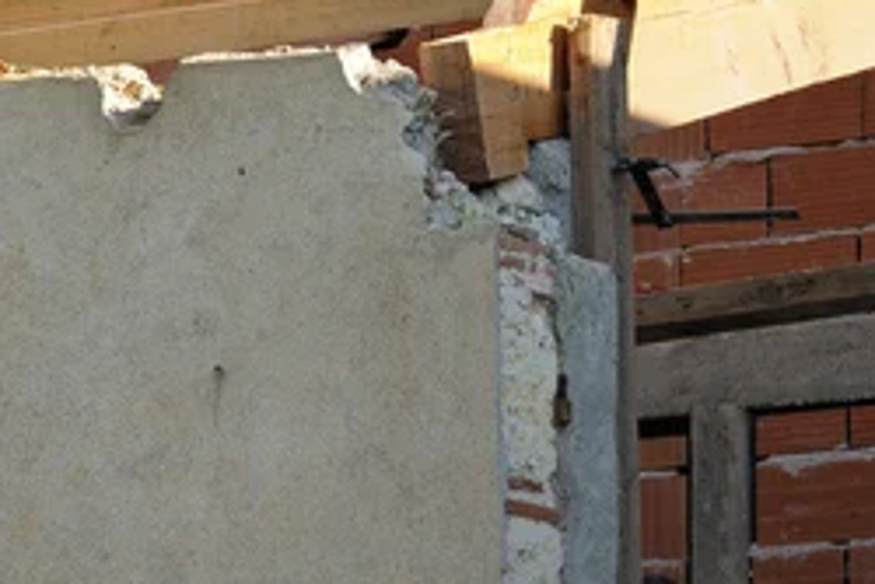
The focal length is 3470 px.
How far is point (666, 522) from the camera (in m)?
10.297
